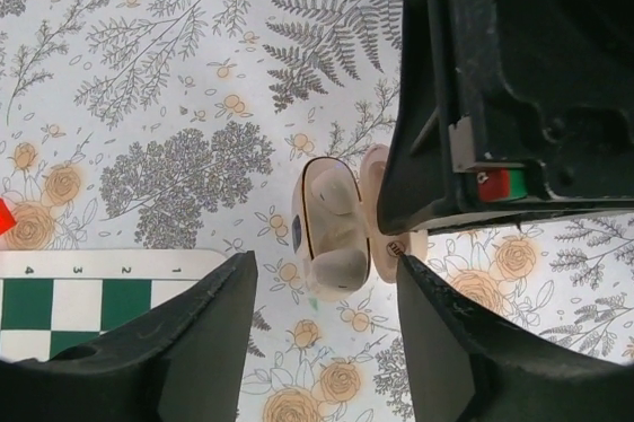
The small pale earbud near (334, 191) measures 1.4 cm across.
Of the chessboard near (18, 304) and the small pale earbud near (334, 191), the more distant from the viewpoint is the chessboard.
